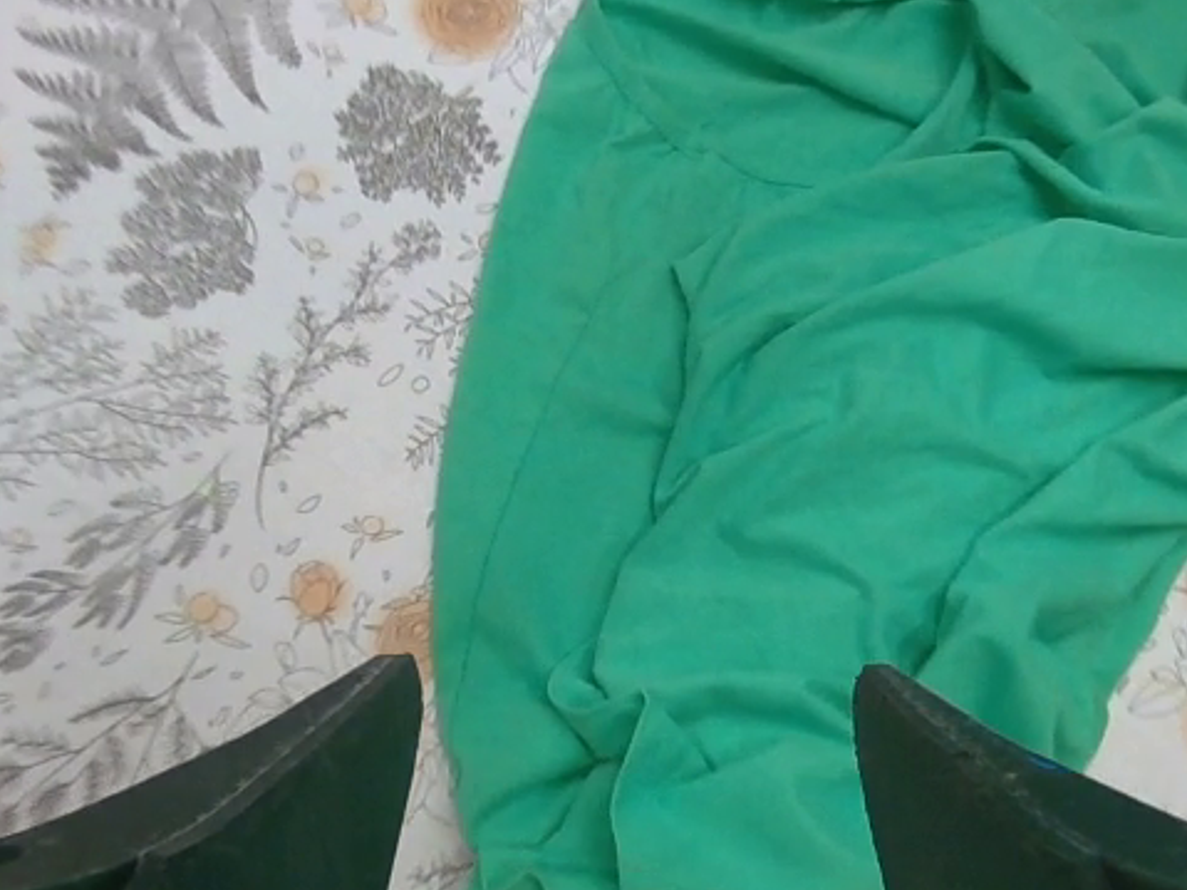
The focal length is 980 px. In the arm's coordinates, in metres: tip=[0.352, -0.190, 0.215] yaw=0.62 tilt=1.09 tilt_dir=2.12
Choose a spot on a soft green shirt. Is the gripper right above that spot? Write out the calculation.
Soft green shirt: pixel (918, 288)
Where the gripper would land: (573, 727)
Offset right in the picture ≈ 0.120 m
Offset up in the picture ≈ 0.155 m
Picture right, in the arm's axes = (cos(yaw), sin(yaw)) = (cos(0.62), sin(0.62)) = (0.814, 0.581)
Picture up, in the arm's axes = (-sin(yaw), cos(yaw)) = (-0.581, 0.814)
Move = offset right × picture right + offset up × picture up = 0.120 × (0.814, 0.581) + 0.155 × (-0.581, 0.814) = (0.008, 0.196) m
Goal = tip + move = (0.352, -0.190) + (0.008, 0.196) = (0.360, 0.006) m
Distance to move = √(0.008² + 0.196²) = 0.196 m
Lined up (within 0.02 m)? 0.196 ≥ 0.02, so no
